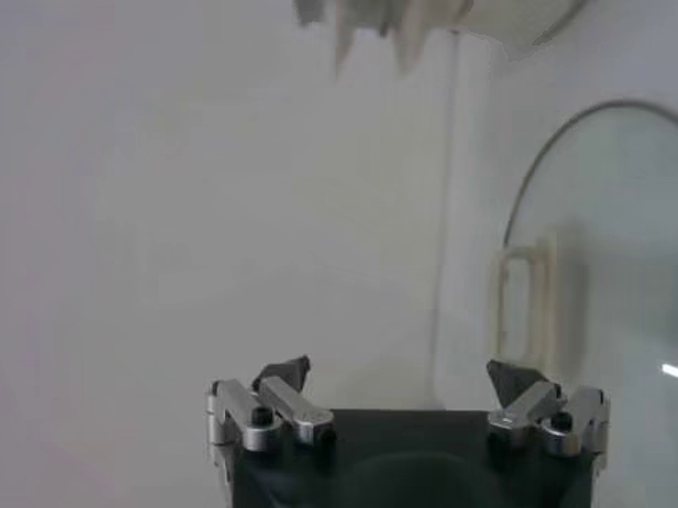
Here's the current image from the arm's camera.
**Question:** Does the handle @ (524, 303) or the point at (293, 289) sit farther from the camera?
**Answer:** the point at (293, 289)

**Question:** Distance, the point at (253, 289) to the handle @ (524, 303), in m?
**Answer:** 0.412 m

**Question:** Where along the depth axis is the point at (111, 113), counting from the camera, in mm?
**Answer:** 678 mm

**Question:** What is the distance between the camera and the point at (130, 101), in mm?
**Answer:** 677 mm

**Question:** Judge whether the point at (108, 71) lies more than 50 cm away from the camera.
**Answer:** yes

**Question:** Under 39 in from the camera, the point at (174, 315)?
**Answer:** yes

